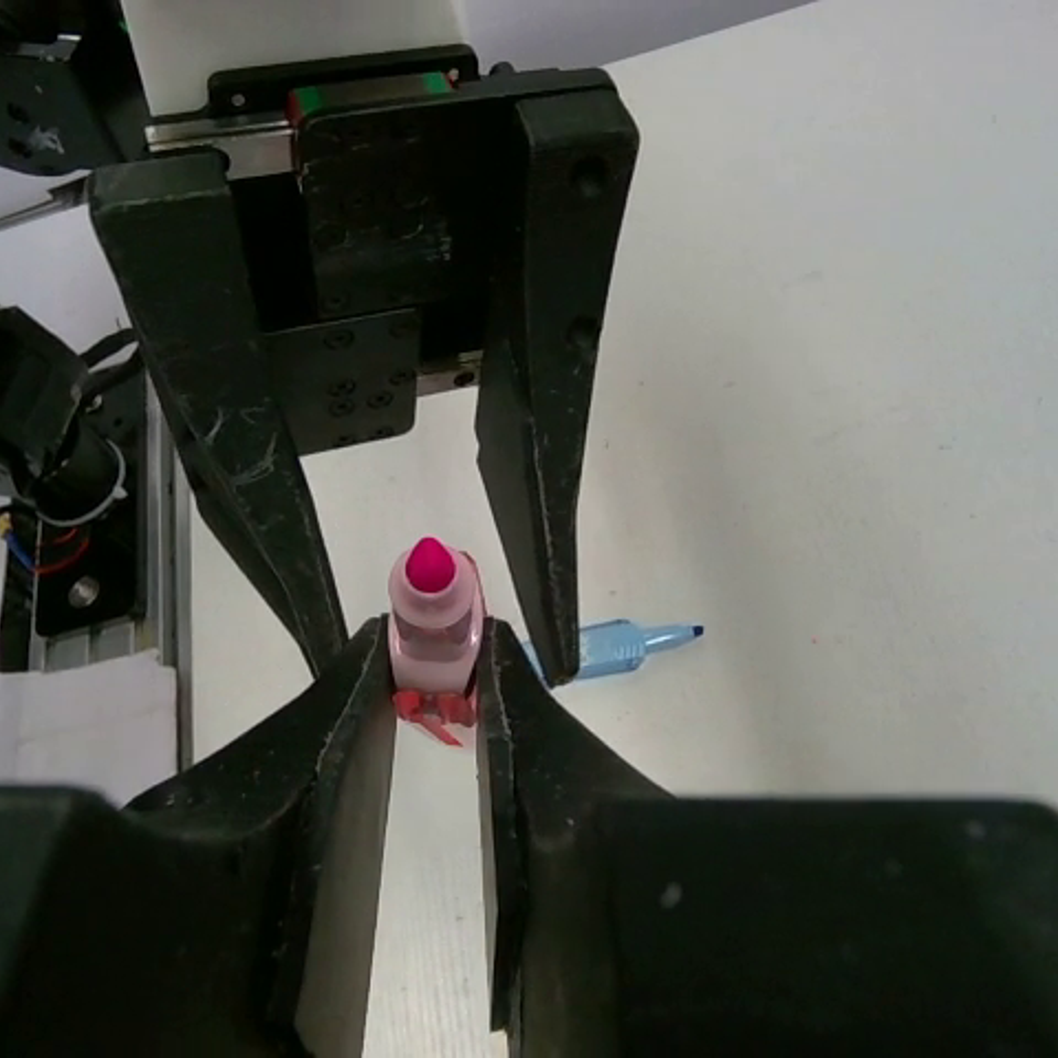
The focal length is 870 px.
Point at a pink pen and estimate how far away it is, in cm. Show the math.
Location: (435, 583)
Edges: (389, 641), (479, 641)
Span in the image = 479 - 389 = 90 px
Actual span ≈ 1.4 cm
Depth = focal length · actual span / span in the image = 870 · 1.4 / 90 = 13.5 cm
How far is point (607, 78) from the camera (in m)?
0.16
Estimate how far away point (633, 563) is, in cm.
47.3
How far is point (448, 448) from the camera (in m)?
0.53
